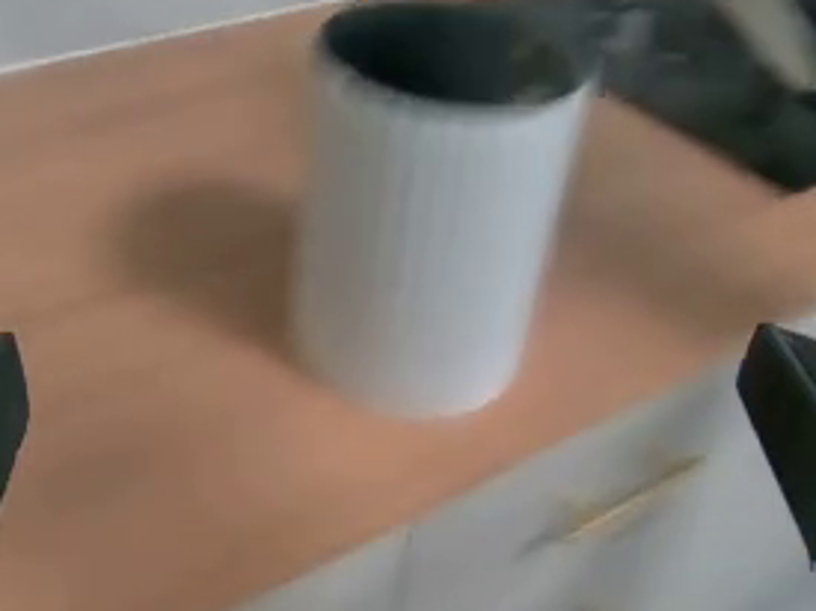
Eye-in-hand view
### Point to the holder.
column 443, row 188

